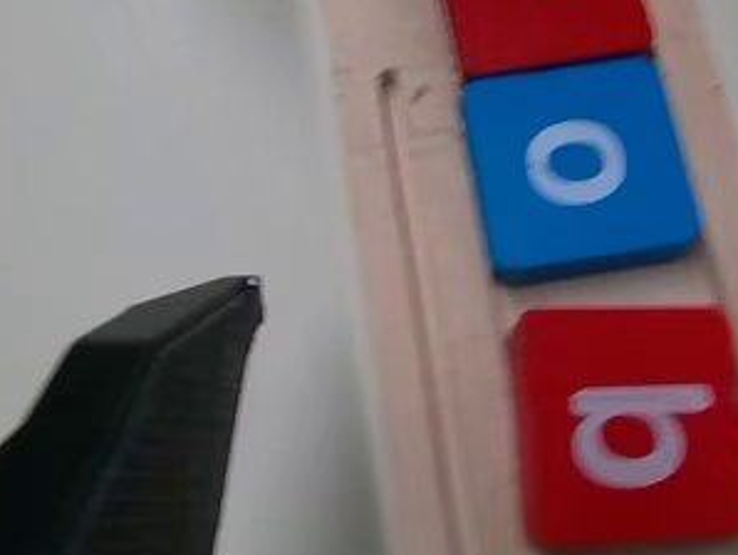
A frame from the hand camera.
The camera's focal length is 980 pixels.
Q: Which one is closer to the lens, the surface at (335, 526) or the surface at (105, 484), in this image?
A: the surface at (105, 484)
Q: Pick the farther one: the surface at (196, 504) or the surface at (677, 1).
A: the surface at (677, 1)
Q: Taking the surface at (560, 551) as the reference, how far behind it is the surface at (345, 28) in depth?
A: 1.2 in
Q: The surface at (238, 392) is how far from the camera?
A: 4.1 in
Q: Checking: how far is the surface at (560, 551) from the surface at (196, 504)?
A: 1.9 in
